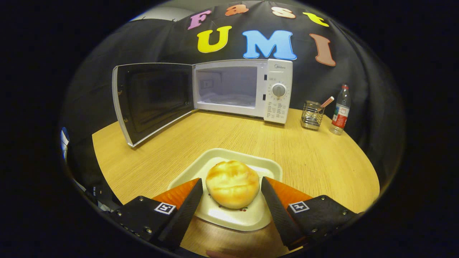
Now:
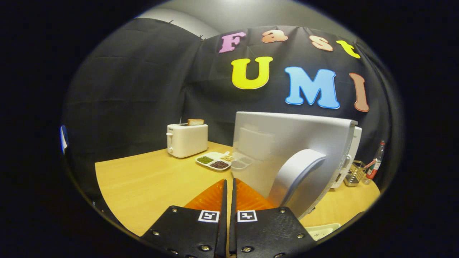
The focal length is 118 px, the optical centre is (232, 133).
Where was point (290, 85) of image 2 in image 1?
[247, 44]
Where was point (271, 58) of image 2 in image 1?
[230, 27]
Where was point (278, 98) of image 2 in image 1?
[237, 55]
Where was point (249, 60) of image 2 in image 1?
[211, 31]
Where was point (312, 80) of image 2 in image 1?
[268, 38]
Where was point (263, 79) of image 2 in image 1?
[222, 42]
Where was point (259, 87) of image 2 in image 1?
[219, 49]
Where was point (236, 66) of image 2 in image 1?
[201, 37]
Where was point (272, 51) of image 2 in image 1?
[233, 21]
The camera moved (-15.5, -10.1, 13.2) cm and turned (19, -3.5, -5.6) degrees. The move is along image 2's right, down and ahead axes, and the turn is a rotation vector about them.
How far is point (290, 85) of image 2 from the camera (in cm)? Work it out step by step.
Same point in image 1: (247, 44)
Lens distortion: too large to triangulate
Depth by eye ≈ 56.1 cm
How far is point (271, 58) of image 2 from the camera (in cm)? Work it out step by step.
Same point in image 1: (230, 27)
Lens distortion: too large to triangulate
Depth by eye ≈ 59.9 cm
